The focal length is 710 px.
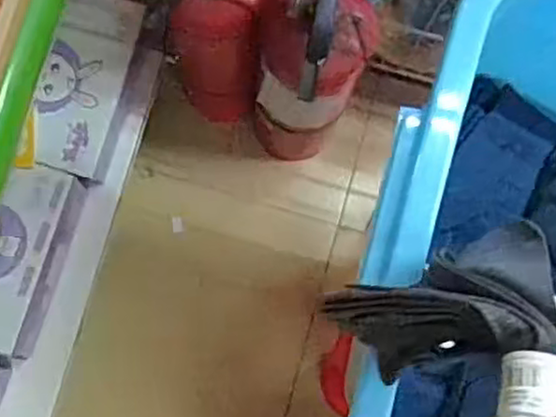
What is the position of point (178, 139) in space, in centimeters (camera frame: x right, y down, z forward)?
(-15.7, -10.9, 112.1)

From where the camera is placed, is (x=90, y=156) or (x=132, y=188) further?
(x=132, y=188)

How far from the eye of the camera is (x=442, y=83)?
0.422 m

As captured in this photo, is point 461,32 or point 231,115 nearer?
point 461,32

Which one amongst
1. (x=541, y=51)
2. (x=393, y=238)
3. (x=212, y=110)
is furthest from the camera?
(x=212, y=110)

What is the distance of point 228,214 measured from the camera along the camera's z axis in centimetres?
115.2

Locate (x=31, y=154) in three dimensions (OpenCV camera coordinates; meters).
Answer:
(-0.314, -0.069, 0.905)

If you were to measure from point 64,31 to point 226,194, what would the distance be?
0.357 m

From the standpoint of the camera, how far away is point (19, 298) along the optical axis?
0.893 m

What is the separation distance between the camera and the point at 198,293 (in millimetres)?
1166

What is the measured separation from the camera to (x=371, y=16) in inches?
32.42

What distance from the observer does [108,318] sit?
1161mm

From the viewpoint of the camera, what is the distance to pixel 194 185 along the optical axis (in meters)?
1.144

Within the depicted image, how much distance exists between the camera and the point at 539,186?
1.948 feet

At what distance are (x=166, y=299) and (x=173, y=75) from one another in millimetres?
362

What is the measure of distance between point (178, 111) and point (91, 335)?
392 millimetres

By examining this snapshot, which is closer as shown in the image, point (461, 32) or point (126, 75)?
point (461, 32)

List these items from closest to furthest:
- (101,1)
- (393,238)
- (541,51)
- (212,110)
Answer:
(393,238) < (541,51) < (101,1) < (212,110)

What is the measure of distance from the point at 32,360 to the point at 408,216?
71.8 centimetres

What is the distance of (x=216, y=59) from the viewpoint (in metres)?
1.082

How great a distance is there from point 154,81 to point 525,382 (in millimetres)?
846

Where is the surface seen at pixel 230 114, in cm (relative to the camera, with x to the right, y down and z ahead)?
(-7.4, -14.6, 111.5)

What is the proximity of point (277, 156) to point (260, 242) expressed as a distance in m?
0.141
